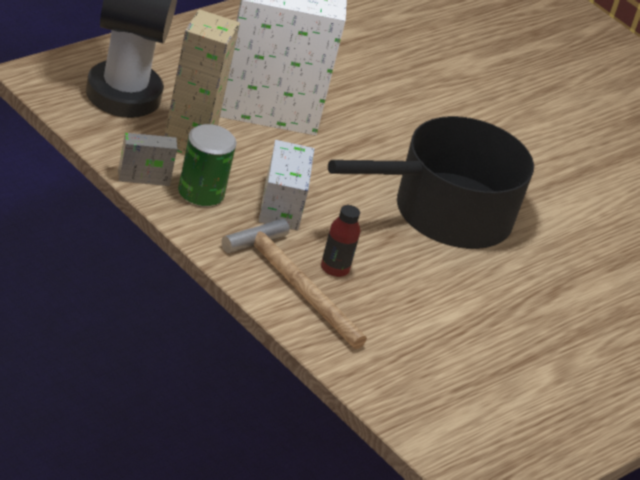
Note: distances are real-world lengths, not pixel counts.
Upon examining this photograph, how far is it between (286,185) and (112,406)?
0.828 metres

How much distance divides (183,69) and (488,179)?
0.546 meters

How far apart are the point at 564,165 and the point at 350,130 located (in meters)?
0.370

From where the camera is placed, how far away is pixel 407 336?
3051 millimetres

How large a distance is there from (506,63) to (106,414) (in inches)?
38.08

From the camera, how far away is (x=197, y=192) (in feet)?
10.409

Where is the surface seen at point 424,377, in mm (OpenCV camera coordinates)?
(151, 199, 2986)

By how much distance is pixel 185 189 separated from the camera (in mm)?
3182

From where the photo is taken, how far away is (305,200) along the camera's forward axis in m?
3.160

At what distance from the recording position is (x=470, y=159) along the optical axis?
3375mm

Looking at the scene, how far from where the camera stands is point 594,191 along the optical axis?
3.447 m

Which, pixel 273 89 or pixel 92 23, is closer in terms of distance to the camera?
pixel 273 89

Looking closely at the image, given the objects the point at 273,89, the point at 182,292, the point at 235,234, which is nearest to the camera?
the point at 235,234

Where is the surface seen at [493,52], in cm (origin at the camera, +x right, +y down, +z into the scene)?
(31.3, -33.8, 372.8)

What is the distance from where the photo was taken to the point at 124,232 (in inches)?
165.51

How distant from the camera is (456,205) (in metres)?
3.197

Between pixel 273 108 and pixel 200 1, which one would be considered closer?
pixel 273 108
